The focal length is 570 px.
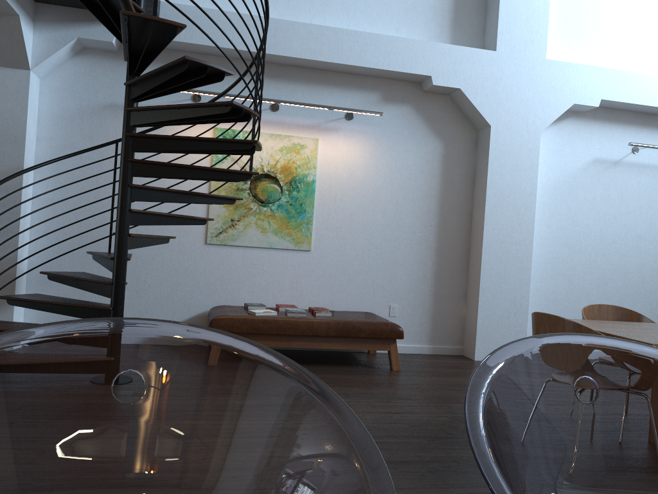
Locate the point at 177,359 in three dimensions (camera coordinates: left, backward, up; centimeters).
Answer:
(18, -69, -14)

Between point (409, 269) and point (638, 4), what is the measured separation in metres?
4.28

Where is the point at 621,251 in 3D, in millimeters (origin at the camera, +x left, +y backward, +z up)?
(-3521, -6855, -50)

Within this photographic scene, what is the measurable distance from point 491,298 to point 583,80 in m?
2.66

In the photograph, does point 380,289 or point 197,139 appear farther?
point 380,289

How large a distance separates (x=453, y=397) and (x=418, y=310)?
6.28 feet

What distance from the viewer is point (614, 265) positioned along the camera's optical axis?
6.84 m

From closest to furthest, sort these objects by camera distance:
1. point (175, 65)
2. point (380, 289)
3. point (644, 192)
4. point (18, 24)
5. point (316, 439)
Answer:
point (316, 439) < point (175, 65) < point (18, 24) < point (380, 289) < point (644, 192)

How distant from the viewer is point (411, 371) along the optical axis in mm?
5374

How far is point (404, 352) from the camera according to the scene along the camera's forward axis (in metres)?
6.31

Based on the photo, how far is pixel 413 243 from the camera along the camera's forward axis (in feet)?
20.7

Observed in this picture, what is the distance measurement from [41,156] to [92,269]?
1196mm

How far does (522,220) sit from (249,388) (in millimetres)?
6026

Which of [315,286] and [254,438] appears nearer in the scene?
[254,438]

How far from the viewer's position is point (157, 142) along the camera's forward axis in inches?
168

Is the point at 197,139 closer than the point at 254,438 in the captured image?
No

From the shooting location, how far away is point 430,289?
251 inches

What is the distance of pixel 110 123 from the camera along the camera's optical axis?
5664 mm

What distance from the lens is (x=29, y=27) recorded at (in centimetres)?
512

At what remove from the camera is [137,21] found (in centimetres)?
344

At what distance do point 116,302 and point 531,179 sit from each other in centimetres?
447

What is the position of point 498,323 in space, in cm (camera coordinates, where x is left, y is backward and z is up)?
(-185, -622, -84)

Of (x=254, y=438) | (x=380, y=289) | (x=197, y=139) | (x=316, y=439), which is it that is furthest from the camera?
(x=380, y=289)
